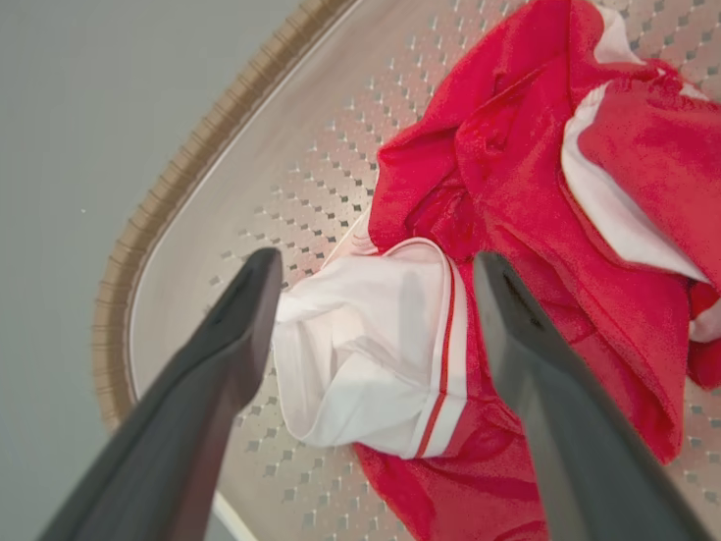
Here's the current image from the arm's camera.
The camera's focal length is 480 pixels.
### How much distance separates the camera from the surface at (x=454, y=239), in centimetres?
26.7 cm.

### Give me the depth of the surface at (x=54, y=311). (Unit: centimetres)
38.2 cm.

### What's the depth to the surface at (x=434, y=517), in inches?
9.9 in.

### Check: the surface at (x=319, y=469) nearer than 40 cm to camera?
Yes.

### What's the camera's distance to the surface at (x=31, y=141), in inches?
15.5 in.

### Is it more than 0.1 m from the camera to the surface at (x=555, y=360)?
No.

